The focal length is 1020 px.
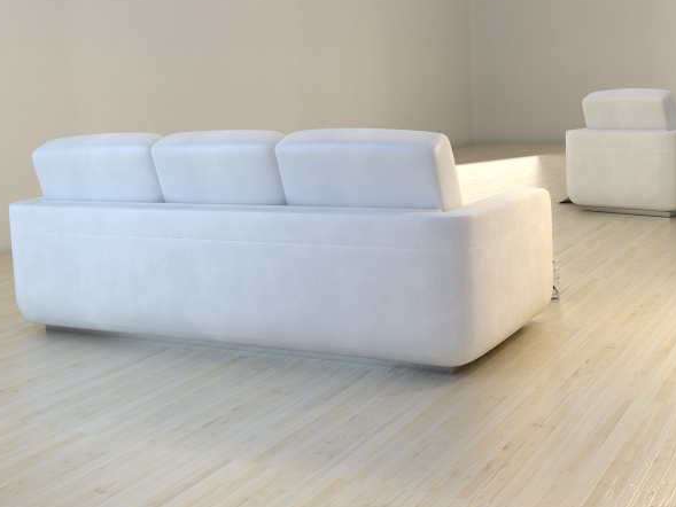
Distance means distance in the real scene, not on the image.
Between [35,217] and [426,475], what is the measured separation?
89.0 inches

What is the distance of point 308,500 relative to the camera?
2.59 meters

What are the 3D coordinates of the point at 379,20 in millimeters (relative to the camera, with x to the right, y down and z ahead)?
(470, -2648, 11414)

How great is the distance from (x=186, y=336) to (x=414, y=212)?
43.7 inches

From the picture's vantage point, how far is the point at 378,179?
3576mm

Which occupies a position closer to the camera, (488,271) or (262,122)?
(488,271)

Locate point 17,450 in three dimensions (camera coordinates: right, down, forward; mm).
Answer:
(-945, 579, 3018)

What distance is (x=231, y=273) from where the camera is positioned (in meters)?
3.82

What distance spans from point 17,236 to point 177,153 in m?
0.90

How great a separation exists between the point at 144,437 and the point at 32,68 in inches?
171

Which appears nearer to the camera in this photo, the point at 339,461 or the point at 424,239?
the point at 339,461

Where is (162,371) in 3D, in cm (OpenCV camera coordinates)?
(-65, 43, 377)

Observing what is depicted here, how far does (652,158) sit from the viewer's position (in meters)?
6.74

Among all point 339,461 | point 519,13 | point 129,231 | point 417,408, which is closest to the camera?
point 339,461

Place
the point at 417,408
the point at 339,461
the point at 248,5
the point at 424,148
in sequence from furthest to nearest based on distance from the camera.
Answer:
the point at 248,5
the point at 424,148
the point at 417,408
the point at 339,461

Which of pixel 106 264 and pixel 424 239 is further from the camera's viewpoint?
pixel 106 264

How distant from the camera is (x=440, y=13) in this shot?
511 inches

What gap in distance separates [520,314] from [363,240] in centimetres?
71

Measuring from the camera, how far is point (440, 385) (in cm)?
346

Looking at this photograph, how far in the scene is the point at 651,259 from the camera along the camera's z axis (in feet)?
17.9

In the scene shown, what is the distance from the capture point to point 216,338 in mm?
3939

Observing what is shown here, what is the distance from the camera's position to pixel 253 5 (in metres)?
9.10

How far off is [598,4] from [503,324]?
1046cm
